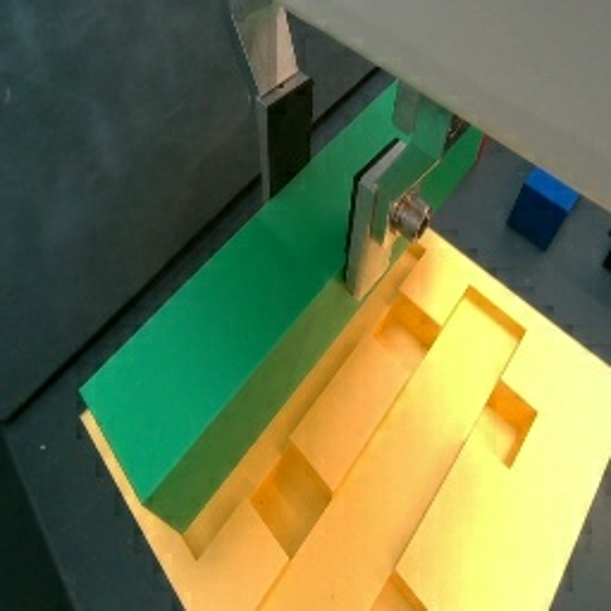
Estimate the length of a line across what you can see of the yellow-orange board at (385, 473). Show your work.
Real size ≈ 25.2 cm
Edge pixels: (175, 585), (600, 361)
Apparent size = √((600 − 175)² + (585 − 361)²) = 480 px
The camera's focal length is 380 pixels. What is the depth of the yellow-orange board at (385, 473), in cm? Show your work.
Depth = focal length × real size ÷ apparent size = 380 × 25.2 ÷ 480 = 19.9 cm
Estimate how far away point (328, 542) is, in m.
0.195
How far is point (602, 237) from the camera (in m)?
0.319
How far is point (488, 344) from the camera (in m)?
0.237
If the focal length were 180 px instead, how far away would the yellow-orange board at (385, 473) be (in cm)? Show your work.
Depth = focal length × real size ÷ apparent size = 180 × 25.2 ÷ 480 = 9.4 cm
